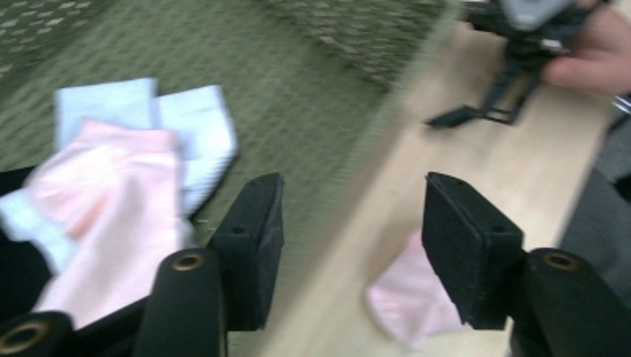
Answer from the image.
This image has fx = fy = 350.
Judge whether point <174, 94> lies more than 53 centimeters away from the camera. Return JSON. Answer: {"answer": false}
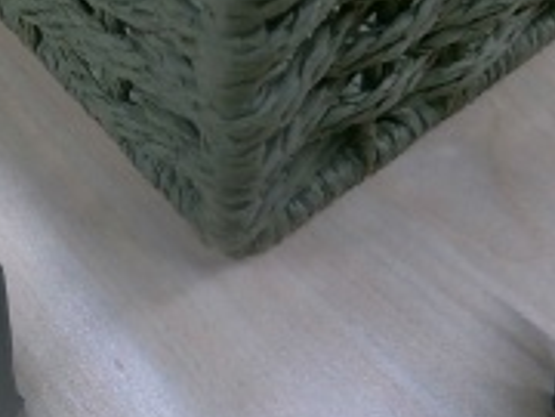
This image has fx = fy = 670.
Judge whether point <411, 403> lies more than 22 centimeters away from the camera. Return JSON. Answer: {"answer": false}
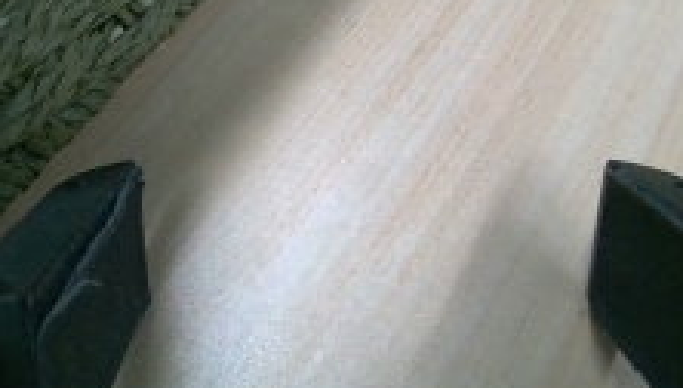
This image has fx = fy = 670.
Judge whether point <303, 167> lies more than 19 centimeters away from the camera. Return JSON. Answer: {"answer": false}
